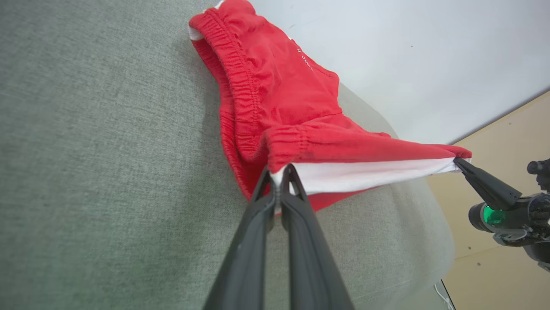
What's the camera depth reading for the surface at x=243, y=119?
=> Around 147 millimeters
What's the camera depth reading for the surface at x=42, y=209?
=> Around 85 millimeters
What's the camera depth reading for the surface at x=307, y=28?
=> Around 577 millimeters
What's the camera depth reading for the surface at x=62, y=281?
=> Around 81 millimeters
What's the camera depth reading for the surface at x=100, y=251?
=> Around 93 millimeters
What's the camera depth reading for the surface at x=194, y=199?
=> Around 129 millimeters
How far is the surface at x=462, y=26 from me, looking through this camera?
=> Around 587 millimeters
